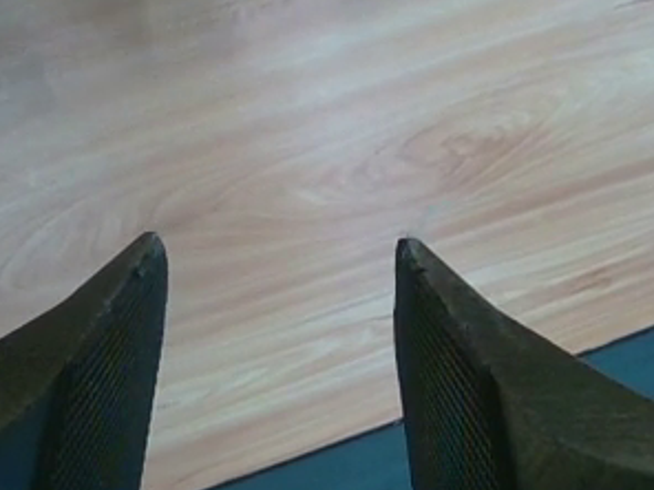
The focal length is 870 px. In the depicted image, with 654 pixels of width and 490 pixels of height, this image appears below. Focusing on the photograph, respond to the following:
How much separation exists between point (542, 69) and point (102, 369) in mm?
146

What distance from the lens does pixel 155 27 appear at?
0.514 feet

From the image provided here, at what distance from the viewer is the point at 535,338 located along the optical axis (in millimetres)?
104

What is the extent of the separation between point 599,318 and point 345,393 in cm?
10.6

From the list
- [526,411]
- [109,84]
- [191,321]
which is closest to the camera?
[526,411]

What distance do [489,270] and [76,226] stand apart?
0.140 metres

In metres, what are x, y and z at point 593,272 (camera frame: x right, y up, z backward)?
(0.093, -0.009, -0.310)

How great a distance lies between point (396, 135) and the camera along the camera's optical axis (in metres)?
0.209

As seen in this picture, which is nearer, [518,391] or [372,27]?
[518,391]

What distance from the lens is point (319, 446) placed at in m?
0.352

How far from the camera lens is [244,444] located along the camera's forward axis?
325 mm

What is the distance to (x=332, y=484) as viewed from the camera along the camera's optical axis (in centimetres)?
38.2

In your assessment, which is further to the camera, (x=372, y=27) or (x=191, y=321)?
(x=191, y=321)

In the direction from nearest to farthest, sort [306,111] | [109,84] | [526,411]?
[526,411], [109,84], [306,111]

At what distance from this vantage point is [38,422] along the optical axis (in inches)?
2.95

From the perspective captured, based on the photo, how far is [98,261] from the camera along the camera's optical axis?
0.208 m

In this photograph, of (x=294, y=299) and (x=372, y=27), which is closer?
(x=372, y=27)

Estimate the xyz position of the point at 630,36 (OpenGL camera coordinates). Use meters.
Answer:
(0.074, 0.051, -0.209)

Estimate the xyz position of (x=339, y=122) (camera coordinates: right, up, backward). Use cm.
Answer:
(0.3, 2.8, -19.7)

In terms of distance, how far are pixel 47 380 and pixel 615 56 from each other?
173 millimetres

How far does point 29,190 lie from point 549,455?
14.0cm

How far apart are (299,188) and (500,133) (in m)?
0.055

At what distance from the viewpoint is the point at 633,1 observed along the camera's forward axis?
7.83 inches
